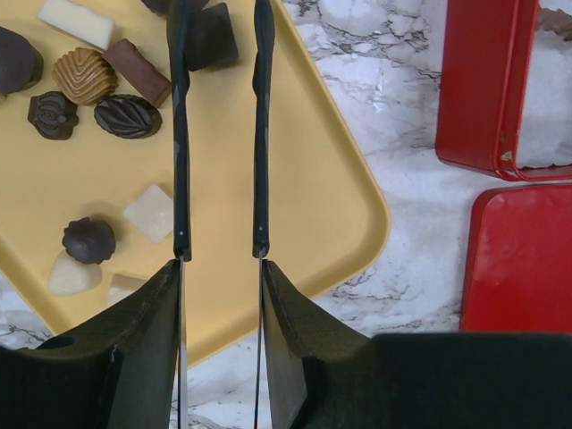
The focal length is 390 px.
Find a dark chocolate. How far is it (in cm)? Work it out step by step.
Pixel: (127, 116)
Edges: (95, 117), (161, 117)
Span in the image = 161 − 95 = 66 px
Actual span ≈ 3.5 cm
Distance = focal length × actual span ÷ span in the image = 390 × 3.5 ÷ 66 = 20.7 cm
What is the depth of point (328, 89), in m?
0.211
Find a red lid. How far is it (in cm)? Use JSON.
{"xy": [541, 263], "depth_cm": 25.8}
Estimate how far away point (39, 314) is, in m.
0.243
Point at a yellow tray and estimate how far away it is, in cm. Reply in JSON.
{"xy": [17, 182], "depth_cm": 23.1}
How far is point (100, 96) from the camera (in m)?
0.209
